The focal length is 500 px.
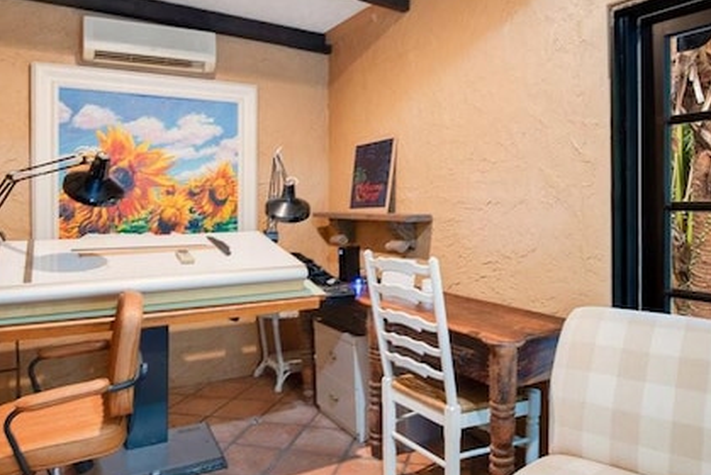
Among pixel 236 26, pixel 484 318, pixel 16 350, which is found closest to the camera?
pixel 484 318

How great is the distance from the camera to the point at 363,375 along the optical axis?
265cm

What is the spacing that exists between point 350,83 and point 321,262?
1.38 metres

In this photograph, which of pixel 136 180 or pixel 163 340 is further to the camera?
pixel 136 180

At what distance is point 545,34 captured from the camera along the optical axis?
2172 mm

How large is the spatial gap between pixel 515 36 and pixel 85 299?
215cm

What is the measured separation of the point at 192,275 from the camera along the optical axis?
2030 mm

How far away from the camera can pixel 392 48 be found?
3110 millimetres

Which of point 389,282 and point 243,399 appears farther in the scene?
point 243,399

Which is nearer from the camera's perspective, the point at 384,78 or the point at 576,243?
the point at 576,243

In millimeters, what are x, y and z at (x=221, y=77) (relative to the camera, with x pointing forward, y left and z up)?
(3437, 934, 1119)

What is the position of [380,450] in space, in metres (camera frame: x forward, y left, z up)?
(2.51, -0.12, -1.03)

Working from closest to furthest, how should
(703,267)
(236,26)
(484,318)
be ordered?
(703,267) → (484,318) → (236,26)

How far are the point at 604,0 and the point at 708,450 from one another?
1593mm

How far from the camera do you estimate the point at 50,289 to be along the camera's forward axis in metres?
1.80

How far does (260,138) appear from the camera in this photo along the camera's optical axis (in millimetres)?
3621

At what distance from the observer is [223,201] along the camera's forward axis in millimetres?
3469

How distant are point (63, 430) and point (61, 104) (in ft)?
6.72

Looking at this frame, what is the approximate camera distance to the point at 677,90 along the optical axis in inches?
73.9

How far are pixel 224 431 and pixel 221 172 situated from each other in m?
1.65

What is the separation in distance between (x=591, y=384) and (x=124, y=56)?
3.04 meters

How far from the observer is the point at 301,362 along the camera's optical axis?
11.4ft

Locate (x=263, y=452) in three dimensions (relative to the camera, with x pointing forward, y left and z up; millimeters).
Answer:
(2591, 461, -1071)
